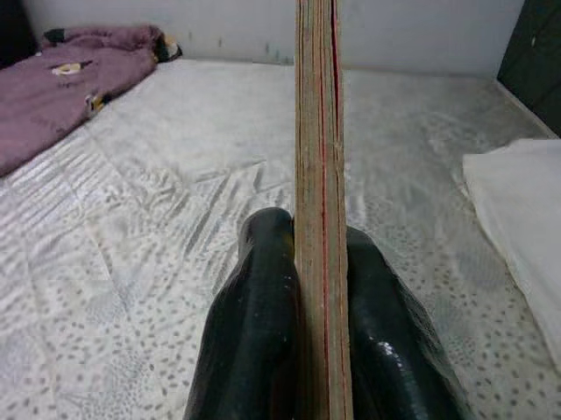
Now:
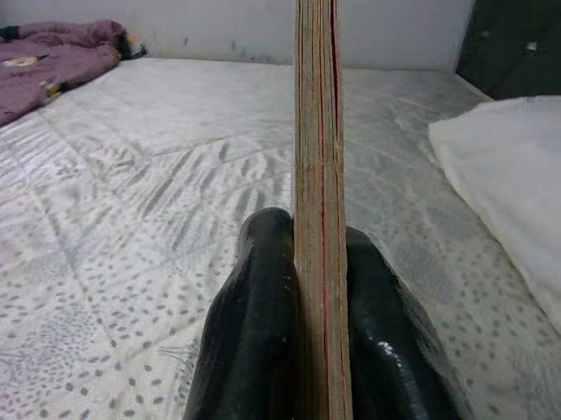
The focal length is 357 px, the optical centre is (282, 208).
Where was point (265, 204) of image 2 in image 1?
hidden
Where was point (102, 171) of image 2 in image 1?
[146, 201]
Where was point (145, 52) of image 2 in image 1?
[181, 53]
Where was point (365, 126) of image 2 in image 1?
[397, 149]
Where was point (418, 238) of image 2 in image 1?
[444, 289]
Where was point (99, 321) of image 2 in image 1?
[151, 368]
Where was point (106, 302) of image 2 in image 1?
[156, 348]
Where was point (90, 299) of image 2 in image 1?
[143, 344]
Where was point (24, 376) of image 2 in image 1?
[93, 419]
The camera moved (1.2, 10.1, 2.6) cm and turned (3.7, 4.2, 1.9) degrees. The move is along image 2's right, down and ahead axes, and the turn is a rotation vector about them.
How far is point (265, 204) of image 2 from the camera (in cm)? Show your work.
In image 1: hidden, so can't triangulate
Estimated depth ≈ 54.2 cm
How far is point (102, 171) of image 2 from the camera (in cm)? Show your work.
In image 1: (146, 201)
Lens distortion: small
Corrected for the turn = (146, 201) rotated by (-3.7, -4.2, -1.9) degrees = (115, 229)
Disparity in y = 229 - 171 = 58 px
Pixels from centre = 229 - 208 = 21 px
Depth = (focal length * move down - pixels from centre * move ahead) / disparity = (357 * 10.1 - 21 * 2.6) / 58 = (3605.7 - 54.6) / 58 = 3551.1 / 58 = 61.2 cm
